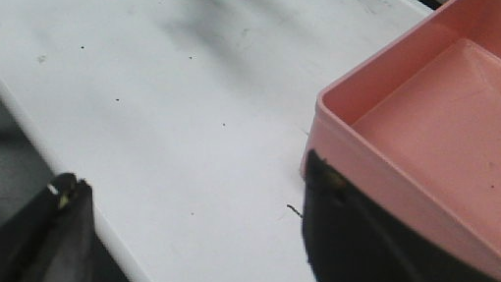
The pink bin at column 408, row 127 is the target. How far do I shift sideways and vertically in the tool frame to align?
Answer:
right 214 millimeters / down 148 millimeters
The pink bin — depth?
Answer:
480 millimeters
